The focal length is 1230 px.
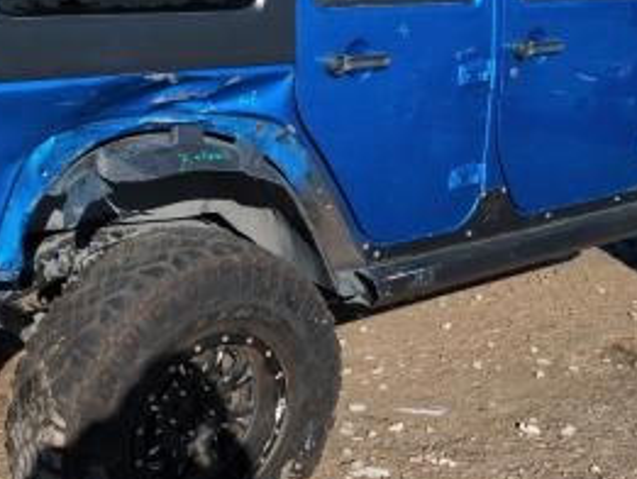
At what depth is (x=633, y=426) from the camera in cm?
452

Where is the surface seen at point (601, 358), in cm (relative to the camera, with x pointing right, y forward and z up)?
(118, 522, -49)

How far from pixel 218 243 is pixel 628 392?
212 centimetres

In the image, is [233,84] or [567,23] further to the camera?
[567,23]

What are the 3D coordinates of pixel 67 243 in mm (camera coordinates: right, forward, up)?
(-696, 3367, -10)

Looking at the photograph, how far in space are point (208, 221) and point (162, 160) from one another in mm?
497

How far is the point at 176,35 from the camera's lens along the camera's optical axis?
3360 millimetres

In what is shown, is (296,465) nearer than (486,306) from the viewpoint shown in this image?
Yes

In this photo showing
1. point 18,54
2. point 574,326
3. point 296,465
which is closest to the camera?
point 18,54

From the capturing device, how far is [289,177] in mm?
3636

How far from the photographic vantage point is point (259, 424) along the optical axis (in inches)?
145

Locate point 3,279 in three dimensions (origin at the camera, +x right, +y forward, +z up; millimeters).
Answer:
(-826, 3188, -105)

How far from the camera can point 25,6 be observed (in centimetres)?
306

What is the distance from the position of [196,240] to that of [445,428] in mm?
1470

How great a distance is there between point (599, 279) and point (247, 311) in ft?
10.8

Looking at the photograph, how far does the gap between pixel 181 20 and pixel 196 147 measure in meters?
0.36

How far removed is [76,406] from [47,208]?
0.52 metres

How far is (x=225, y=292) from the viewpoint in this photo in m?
3.37

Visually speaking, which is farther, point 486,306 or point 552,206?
point 486,306

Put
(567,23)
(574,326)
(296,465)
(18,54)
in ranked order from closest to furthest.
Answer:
(18,54)
(296,465)
(567,23)
(574,326)

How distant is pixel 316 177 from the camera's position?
12.2ft

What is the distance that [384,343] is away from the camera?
5.30 m

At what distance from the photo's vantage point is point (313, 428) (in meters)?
3.75
